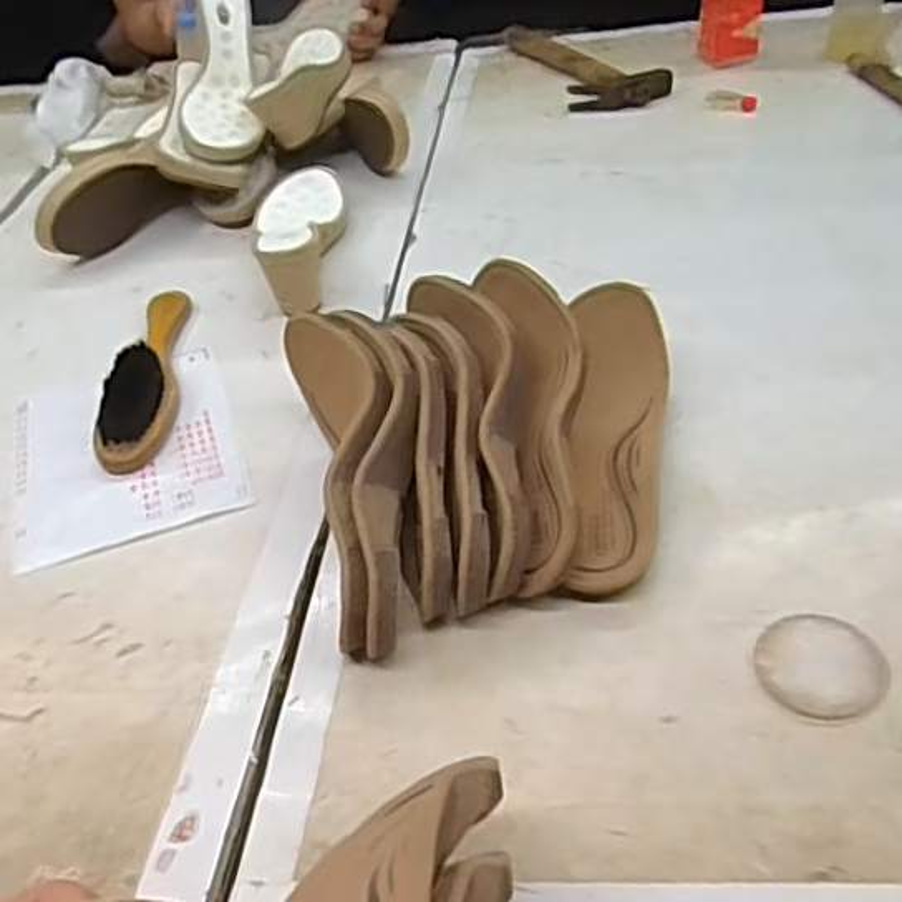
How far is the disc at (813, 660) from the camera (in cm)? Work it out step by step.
Edge pixels: (753, 667), (890, 667)
Actual size across the view ~ 6.5 cm
Apparent size = 890 - 753 = 137 px
Focal length ~ 960 px
Depth = focal length * actual size / apparent size = 960 * 6.5 / 137 = 45.5 cm
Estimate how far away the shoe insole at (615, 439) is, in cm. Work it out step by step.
Edge pixels: (621, 281), (612, 595)
Actual size across the view ~ 18.5 cm
Apparent size = sqrt((621 - 612)**2 + (595 - 281)**2) = 314 px
Depth = focal length * actual size / apparent size = 960 * 18.5 / 314 = 56.6 cm
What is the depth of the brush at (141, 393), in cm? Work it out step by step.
Edge pixels: (162, 292), (124, 475)
Actual size across the view ~ 13.8 cm
Apparent size = sqrt((162 - 124)**2 + (475 - 292)**2) = 187 px
Depth = focal length * actual size / apparent size = 960 * 13.8 / 187 = 70.8 cm
